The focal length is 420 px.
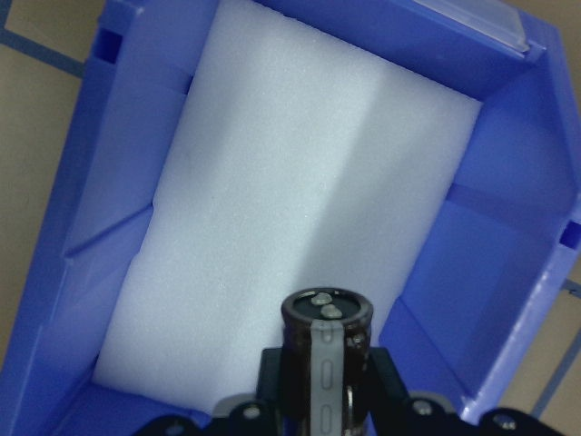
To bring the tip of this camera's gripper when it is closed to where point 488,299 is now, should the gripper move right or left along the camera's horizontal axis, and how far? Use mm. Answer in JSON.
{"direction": "right", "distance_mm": 93}

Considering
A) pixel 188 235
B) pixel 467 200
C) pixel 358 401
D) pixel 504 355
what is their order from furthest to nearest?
pixel 188 235
pixel 467 200
pixel 504 355
pixel 358 401

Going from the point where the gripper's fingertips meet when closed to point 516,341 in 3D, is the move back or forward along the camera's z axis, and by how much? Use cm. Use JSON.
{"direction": "forward", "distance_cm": 4.1}

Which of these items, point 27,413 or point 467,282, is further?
point 467,282

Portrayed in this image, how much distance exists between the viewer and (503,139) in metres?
0.255

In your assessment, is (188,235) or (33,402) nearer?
(33,402)

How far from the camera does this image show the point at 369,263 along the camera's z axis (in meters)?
0.314

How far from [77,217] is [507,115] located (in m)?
0.244

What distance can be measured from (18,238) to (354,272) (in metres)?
0.249

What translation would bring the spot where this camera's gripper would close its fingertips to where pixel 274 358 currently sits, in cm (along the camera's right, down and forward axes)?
(-1.8, -1.0, -1.1)

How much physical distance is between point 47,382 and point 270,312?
149 millimetres

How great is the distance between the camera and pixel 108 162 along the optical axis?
19.4 centimetres

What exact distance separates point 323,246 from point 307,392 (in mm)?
187

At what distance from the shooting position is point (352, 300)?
5.85 inches

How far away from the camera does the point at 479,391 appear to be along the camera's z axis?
0.680 feet

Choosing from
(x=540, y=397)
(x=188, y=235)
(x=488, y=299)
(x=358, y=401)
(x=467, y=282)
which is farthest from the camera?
(x=540, y=397)

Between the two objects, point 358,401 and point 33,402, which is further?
point 33,402

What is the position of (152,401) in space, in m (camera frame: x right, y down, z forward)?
(-0.110, 0.143, 0.320)

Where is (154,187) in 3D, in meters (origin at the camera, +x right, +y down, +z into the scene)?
(-0.095, -0.019, 0.283)

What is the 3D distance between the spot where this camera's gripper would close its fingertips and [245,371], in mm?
182

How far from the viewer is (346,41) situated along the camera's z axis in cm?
27.8

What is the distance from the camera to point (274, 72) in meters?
0.283

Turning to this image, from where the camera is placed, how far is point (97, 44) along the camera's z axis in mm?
165

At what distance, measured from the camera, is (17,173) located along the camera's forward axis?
298 mm

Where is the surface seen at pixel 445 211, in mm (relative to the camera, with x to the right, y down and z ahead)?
(106, -3, 298)

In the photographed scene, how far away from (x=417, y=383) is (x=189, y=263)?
0.172m

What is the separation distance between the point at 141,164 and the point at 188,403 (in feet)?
0.636
